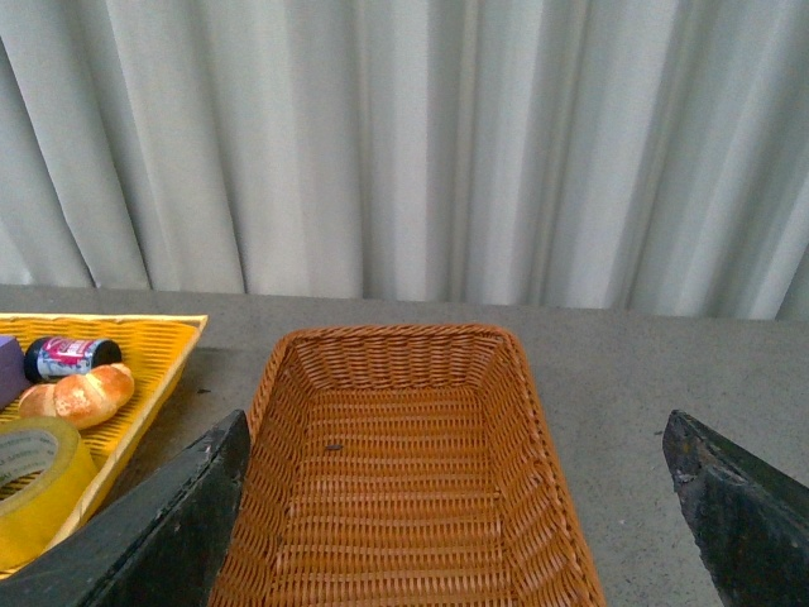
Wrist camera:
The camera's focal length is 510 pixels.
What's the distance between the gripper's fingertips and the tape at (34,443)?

17 inches.

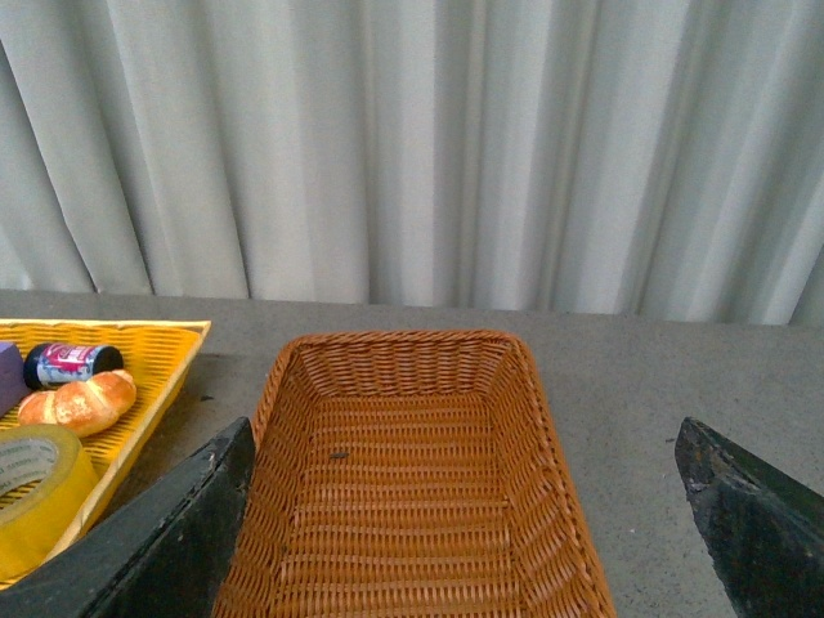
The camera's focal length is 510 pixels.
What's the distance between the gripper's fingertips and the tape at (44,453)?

17 inches.

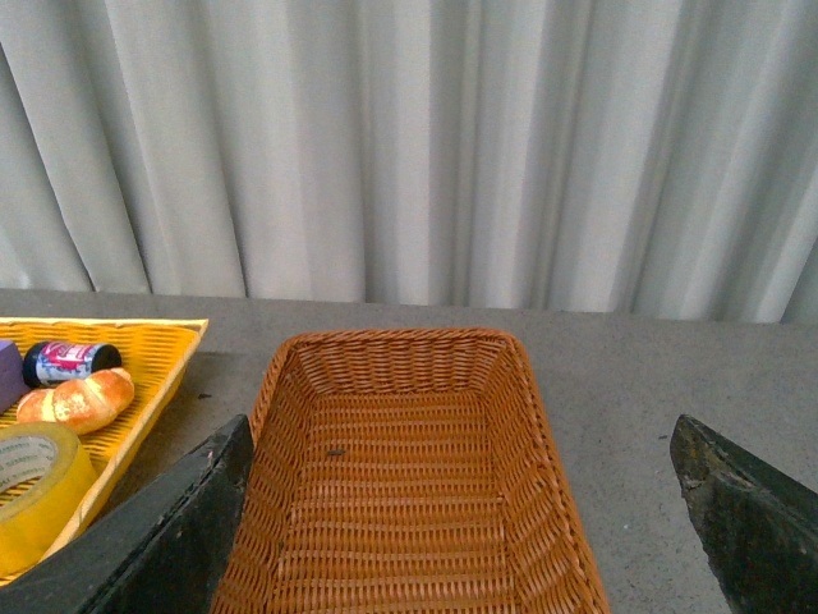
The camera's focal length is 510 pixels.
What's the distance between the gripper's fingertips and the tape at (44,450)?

17 inches.

